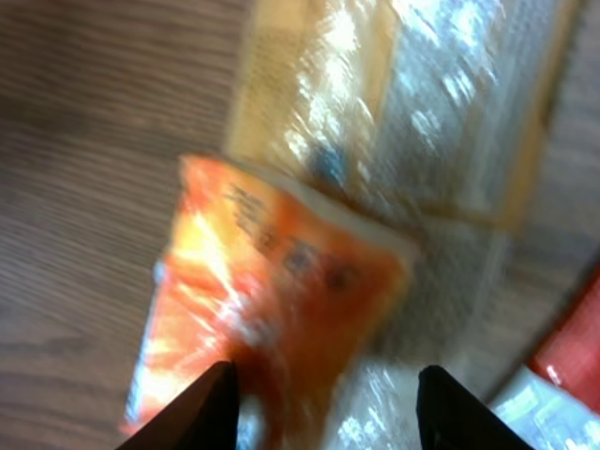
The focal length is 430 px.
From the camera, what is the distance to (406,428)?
11.2 centimetres

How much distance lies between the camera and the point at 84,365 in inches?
7.41

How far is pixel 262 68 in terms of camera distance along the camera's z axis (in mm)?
113

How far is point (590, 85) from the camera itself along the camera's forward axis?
111 mm

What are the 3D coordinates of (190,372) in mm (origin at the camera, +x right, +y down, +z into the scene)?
(-24, 33, 97)

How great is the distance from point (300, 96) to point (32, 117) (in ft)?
0.431

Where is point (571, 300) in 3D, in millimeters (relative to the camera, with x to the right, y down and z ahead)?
(78, 22, 118)

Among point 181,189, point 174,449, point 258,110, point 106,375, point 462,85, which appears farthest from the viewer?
point 106,375

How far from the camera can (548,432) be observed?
11.7 cm

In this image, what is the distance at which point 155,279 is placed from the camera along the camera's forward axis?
16.9 centimetres

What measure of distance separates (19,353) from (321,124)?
182 mm

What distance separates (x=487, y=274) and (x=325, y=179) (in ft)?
0.152

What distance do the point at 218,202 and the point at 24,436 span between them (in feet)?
0.621

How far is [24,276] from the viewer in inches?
7.65

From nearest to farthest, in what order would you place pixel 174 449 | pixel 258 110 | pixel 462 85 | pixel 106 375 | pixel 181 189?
pixel 174 449
pixel 462 85
pixel 258 110
pixel 181 189
pixel 106 375

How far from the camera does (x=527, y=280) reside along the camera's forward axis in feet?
0.398

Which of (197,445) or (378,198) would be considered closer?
(197,445)

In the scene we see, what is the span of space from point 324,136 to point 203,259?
1.63 inches

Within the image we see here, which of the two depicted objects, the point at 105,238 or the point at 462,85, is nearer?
the point at 462,85

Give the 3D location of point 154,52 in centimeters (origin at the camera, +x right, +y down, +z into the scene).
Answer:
(-5.2, -6.2, 15.8)

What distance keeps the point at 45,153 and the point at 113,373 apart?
94 millimetres

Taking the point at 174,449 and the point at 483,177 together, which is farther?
the point at 483,177

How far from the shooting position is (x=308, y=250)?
0.090 m
